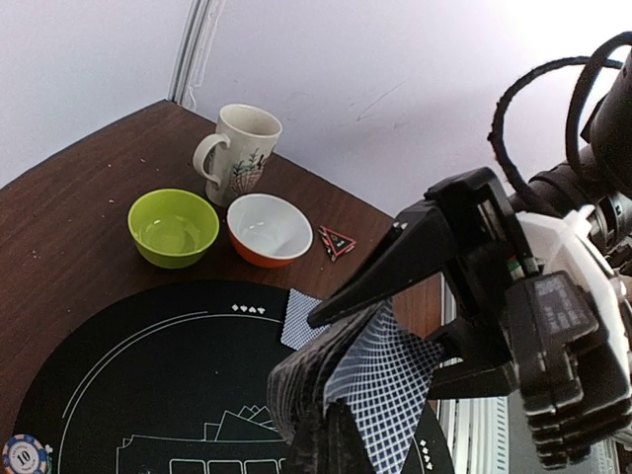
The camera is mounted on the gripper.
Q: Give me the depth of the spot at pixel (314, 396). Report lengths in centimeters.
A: 8.7 cm
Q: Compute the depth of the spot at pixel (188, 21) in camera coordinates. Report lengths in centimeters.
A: 55.4 cm
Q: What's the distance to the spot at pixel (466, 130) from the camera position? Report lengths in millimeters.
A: 588 mm
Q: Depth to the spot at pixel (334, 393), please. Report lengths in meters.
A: 0.092 m
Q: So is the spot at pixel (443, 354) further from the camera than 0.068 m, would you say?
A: Yes
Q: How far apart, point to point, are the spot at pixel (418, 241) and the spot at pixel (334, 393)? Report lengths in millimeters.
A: 65 mm
